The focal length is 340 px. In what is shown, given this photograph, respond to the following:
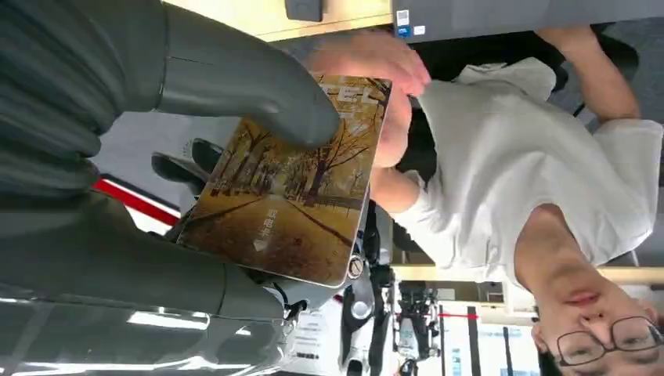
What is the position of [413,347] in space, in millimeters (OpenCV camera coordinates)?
(872, 1681, 3622)

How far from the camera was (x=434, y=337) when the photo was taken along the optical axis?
374.3cm

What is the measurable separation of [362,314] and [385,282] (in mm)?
336

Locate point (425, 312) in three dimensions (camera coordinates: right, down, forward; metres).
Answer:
(1.052, 1.380, 3.822)

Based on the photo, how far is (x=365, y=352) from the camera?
62.50 inches

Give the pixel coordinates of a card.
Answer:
[294,184]

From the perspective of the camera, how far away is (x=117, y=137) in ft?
7.996

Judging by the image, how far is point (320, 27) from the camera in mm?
508

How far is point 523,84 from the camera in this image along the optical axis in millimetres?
759

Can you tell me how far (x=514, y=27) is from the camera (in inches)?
18.96

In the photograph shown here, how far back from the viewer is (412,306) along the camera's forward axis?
12.969 feet

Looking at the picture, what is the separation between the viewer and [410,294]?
3941 mm
